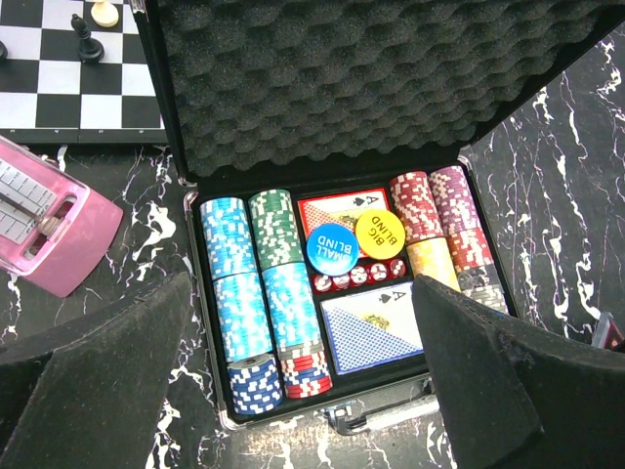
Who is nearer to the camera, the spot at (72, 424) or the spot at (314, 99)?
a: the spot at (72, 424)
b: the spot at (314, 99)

a: the spot at (72, 424)

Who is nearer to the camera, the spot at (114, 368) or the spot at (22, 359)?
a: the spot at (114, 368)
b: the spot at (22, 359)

b: the spot at (22, 359)

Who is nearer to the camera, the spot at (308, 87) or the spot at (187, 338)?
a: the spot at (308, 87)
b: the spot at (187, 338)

a: the spot at (308, 87)

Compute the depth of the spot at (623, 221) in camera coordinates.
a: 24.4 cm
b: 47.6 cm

b: 47.6 cm

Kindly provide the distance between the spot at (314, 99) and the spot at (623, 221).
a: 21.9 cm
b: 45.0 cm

b: 45.0 cm

